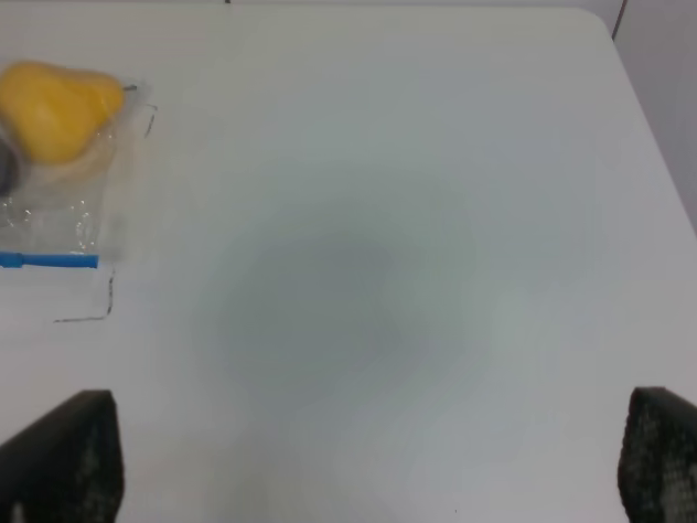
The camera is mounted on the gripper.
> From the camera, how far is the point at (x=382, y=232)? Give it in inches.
19.4 in.
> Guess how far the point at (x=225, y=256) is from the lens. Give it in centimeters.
47.6 cm.
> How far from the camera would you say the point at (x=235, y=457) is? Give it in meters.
0.381 m.
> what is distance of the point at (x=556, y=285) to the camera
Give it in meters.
0.461 m.
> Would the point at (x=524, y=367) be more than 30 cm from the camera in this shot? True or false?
True.
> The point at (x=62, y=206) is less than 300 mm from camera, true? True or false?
False.
